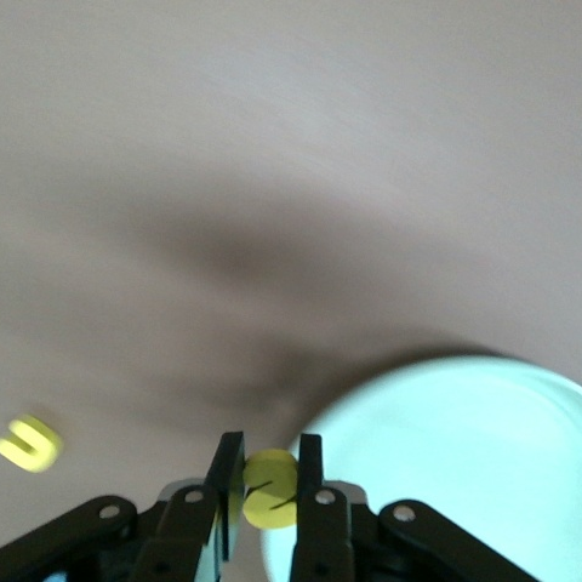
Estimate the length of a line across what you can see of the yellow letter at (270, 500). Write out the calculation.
Real span: about 2.4 cm
Opposite edges: (270, 449), (270, 529)
Span in the image = 529 - 449 = 80 px
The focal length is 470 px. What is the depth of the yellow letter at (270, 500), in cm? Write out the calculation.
Depth = focal length * real span / span in the image = 470 * 2.4 / 80 = 14.1 cm
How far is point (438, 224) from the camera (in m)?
0.225
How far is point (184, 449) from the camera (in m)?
0.253
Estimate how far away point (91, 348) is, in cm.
23.7
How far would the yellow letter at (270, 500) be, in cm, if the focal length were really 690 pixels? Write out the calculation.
Depth = focal length * real span / span in the image = 690 * 2.4 / 80 = 20.7 cm
